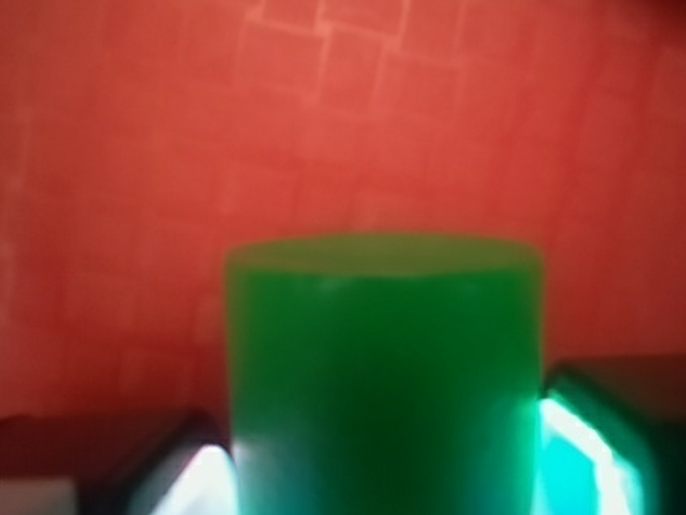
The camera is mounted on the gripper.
Does the photo show a cylinder?
yep
What's the z-distance of point 496,0 from the camera? Give it in meters.
0.062 m.
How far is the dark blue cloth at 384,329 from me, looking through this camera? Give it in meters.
The camera can't see the dark blue cloth from here.
